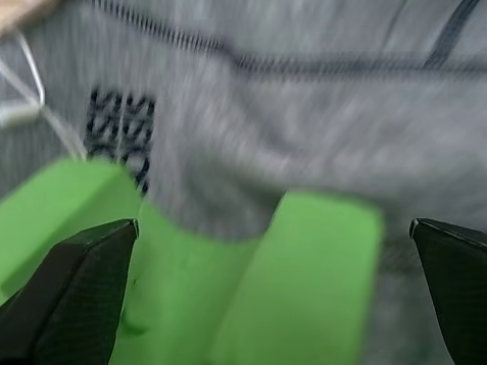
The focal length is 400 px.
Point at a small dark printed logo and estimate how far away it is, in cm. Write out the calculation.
Pixel: (119, 116)
Edges: (86, 137), (150, 142)
Span in pixels = sqrt((150 - 86)^2 + (142 - 137)^2) = 64 px
Physical span: about 2.3 cm
Depth = focal length * physical span / span in pixels = 400 * 2.3 / 64 = 14.4 cm
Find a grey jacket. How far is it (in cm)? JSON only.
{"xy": [403, 83], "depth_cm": 12.0}
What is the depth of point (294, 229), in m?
0.089
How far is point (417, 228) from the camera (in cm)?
9.2
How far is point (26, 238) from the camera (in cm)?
9.0
